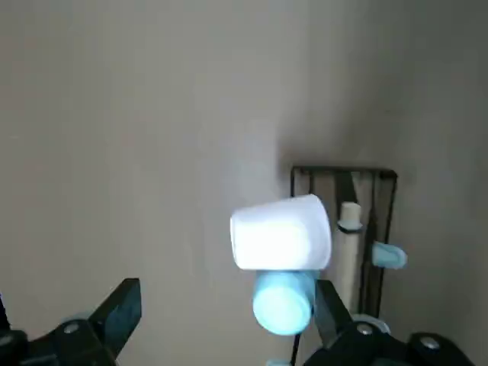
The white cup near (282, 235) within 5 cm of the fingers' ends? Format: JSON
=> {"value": false}
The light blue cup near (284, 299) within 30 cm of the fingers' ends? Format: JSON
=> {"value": true}
